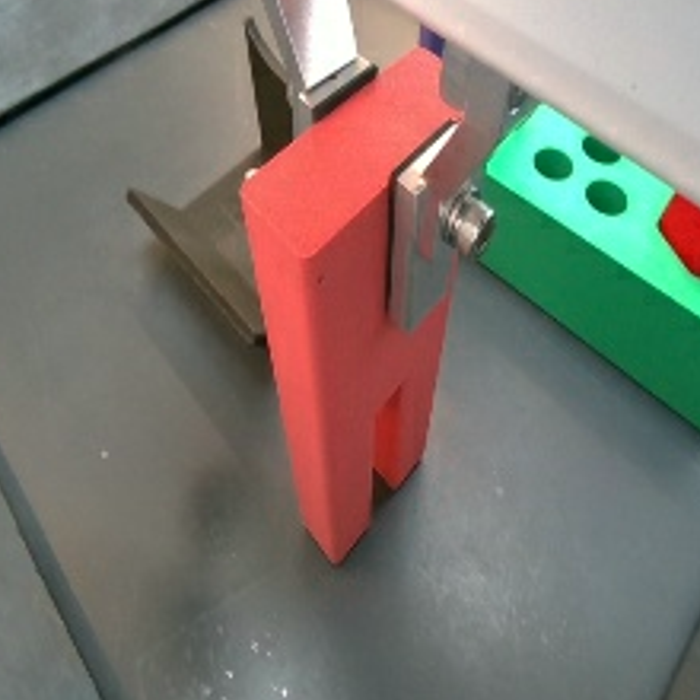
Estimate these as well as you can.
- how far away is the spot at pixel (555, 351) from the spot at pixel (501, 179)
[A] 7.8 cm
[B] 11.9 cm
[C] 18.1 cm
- A
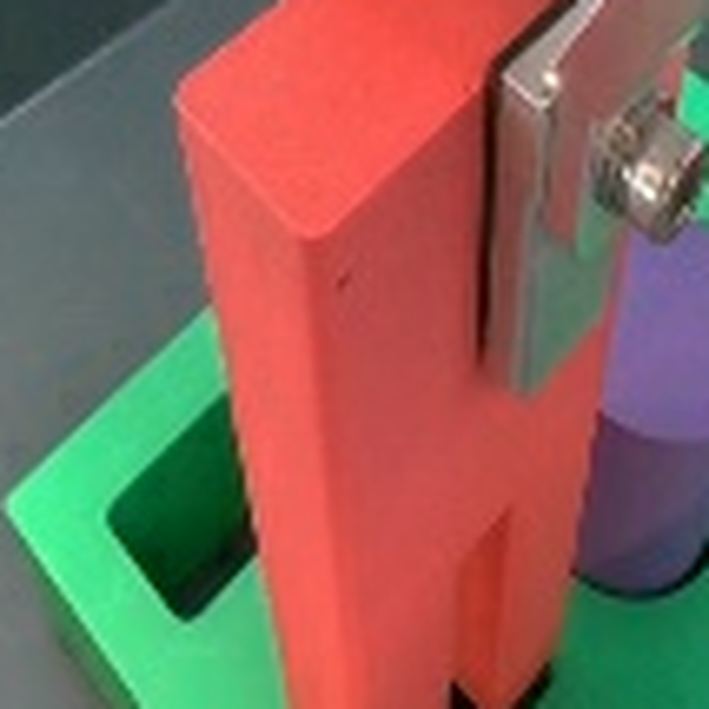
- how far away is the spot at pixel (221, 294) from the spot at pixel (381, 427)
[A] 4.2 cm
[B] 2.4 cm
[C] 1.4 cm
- B
